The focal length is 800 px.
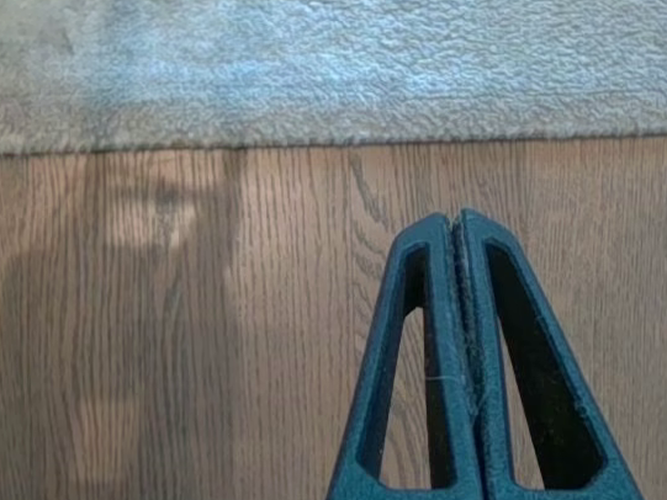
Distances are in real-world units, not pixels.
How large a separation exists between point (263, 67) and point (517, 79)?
0.591 feet

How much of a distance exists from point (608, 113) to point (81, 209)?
386 millimetres

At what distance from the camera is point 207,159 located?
58.9cm

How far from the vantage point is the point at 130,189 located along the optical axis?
59.6 cm

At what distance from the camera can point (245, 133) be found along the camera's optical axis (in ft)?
1.901

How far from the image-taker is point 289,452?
1.934ft

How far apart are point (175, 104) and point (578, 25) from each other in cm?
29.1

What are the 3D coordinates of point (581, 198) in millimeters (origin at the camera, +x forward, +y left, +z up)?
(559, -177, 35)

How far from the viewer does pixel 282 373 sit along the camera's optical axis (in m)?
0.588

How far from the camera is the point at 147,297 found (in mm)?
598

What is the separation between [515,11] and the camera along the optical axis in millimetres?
557

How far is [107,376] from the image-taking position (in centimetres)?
60.3

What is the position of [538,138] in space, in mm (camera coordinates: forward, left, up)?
(560, -145, 78)

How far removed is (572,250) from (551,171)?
0.191 feet

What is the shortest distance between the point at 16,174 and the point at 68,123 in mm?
56

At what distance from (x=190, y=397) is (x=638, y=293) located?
13.20 inches

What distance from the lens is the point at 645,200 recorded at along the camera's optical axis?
0.554m

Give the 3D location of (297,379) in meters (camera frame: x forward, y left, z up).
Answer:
(0.587, 0.026, -0.097)
